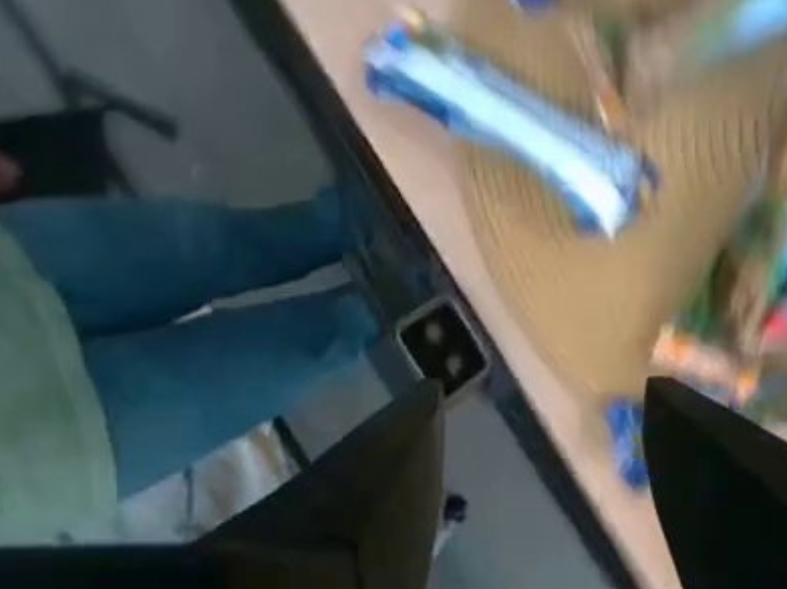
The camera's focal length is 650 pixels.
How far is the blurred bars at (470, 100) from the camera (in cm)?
26.8
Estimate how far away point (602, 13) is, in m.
0.246
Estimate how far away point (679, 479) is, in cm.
8.7
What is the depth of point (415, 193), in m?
0.322
